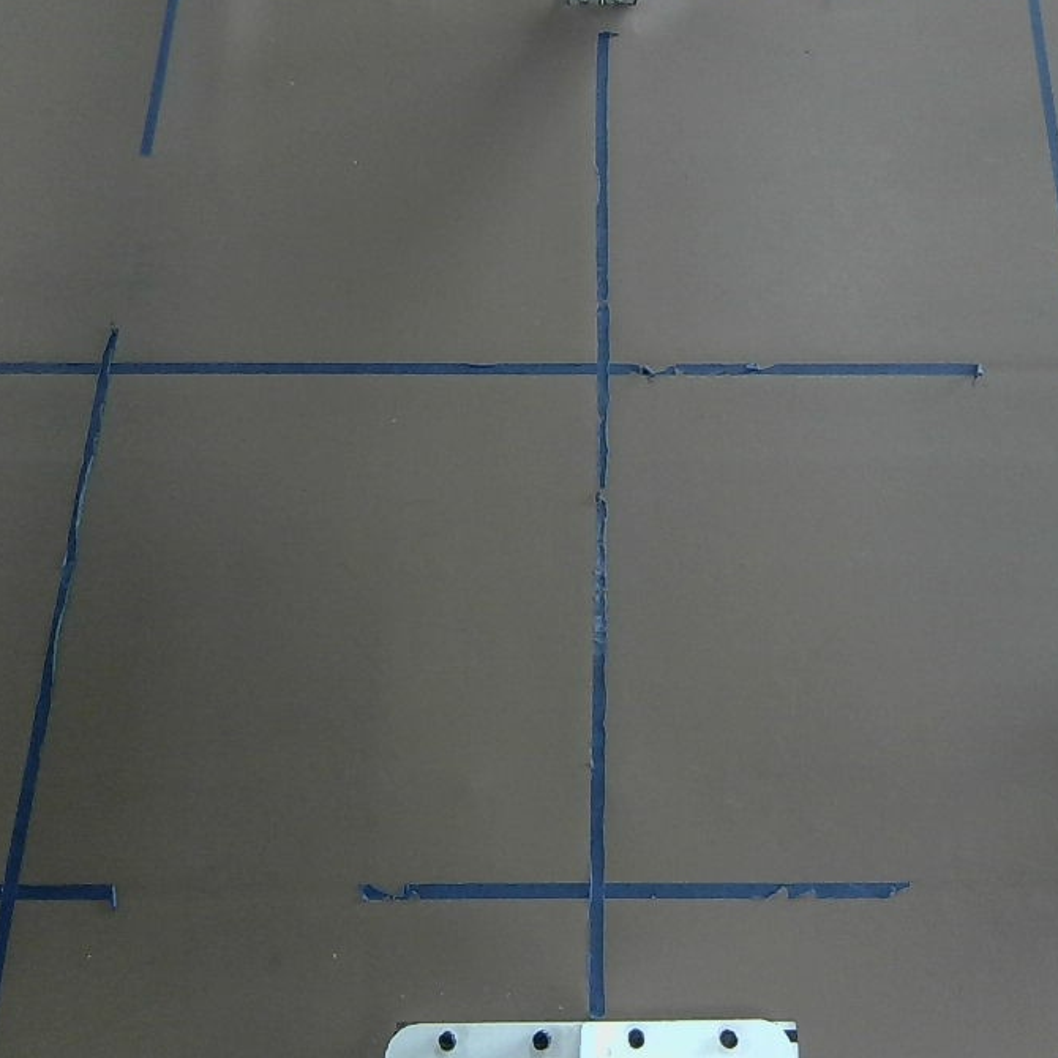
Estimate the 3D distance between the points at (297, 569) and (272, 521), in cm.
4.8
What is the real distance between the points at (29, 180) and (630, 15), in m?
0.553
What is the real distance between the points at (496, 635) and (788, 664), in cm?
21.7
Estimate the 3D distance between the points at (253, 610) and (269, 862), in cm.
18.2
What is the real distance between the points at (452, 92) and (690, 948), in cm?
74.1
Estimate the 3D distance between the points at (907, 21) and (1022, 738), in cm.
66.1
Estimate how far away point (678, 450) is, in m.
0.871
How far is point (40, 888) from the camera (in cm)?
75.4
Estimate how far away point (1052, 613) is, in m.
0.827
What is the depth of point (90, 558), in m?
0.834
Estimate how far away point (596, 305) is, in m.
0.918
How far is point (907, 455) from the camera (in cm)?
87.1
